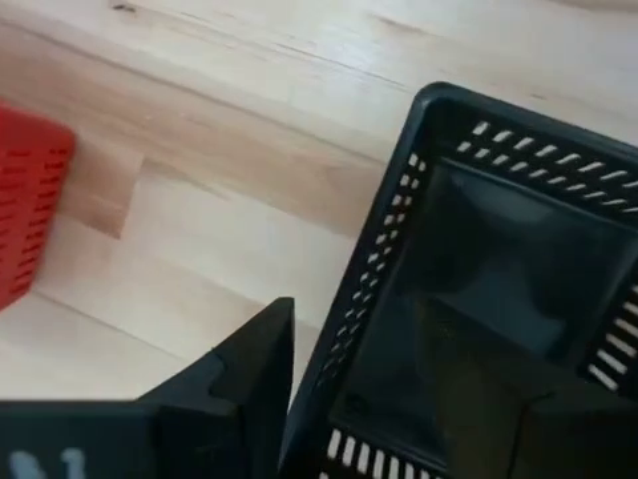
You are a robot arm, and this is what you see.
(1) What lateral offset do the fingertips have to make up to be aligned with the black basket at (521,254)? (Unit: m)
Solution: right by 0.072
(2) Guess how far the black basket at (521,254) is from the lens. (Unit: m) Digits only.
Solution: 0.170
